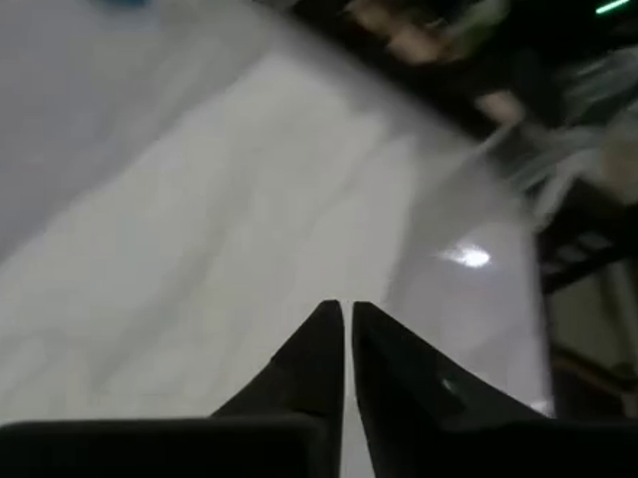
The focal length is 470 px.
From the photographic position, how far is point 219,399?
0.28 metres

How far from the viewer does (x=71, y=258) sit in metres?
0.29

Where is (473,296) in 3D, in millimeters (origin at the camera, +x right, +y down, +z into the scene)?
(153, 57, 471)

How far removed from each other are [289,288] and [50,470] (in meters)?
0.32

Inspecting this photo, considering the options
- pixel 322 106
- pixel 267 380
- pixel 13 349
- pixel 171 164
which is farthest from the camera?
pixel 322 106

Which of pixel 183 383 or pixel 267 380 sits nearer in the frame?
pixel 267 380

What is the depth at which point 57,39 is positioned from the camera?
37.9cm

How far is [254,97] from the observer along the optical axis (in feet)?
1.53

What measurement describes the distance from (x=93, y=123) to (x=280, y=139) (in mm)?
167

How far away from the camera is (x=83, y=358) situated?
26.2 cm

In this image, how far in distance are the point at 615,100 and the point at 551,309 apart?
0.24m

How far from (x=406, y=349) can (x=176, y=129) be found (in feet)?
1.17

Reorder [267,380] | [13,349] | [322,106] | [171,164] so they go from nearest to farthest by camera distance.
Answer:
[267,380], [13,349], [171,164], [322,106]

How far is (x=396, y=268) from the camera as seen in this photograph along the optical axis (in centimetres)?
43.5

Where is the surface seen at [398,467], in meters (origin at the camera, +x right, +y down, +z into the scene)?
(0.012, 0.035, 0.071)

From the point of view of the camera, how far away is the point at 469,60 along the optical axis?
0.66 metres

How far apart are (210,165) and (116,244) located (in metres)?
0.11

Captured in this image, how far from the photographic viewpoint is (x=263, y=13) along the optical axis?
55.9cm

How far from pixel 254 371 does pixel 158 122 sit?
0.22m

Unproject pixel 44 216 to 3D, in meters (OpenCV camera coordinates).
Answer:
(-0.177, -0.014, 0.295)

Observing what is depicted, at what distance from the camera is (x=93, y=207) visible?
31.4 cm

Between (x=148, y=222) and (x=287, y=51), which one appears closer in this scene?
(x=148, y=222)

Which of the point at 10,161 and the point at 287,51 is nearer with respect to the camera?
the point at 10,161
